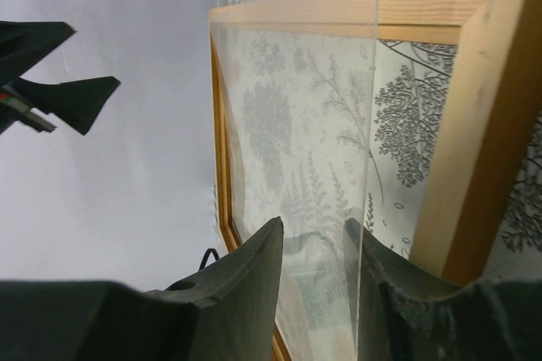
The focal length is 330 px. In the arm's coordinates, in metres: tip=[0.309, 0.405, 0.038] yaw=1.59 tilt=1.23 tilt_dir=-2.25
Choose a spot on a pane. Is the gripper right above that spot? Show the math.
Pane: at (296, 71)
Spot straight below the gripper: (374, 214)
Error right in the image ≈ -0.095 m
Error up in the image ≈ 0.078 m
Image right, in the arm's axes = (cos(yaw), sin(yaw)) = (cos(1.59), sin(1.59)) = (-0.019, 1.000)
Image up, in the arm's axes = (-sin(yaw), cos(yaw)) = (-1.000, -0.019)
Move = error right × image right + error up × image up = -0.095 × (-0.019, 1.000) + 0.078 × (-1.000, -0.019) = (-0.076, -0.096) m
Goal = tip + move = (0.309, 0.405) + (-0.076, -0.096) = (0.233, 0.309) m
Distance to move = √((-0.076)² + (-0.096)²) = 0.122 m
Lined up (within 0.02 m)? 0.122 ≥ 0.02, so no
